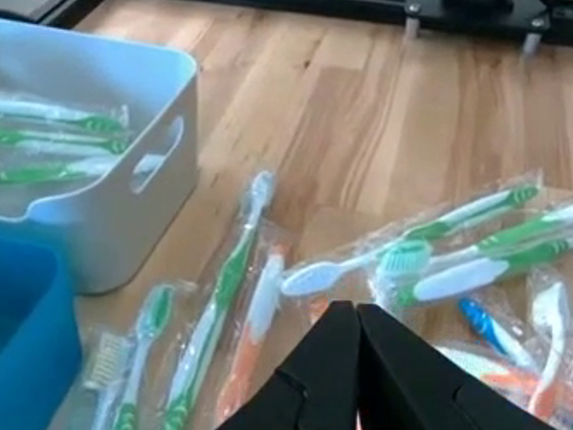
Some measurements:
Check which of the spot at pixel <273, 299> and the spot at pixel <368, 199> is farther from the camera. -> The spot at pixel <368, 199>
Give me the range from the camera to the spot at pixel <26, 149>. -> 13.8 inches
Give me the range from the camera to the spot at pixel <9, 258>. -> 10.4 inches
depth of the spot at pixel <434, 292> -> 11.3 inches
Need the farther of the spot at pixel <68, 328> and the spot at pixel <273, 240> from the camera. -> The spot at pixel <273, 240>
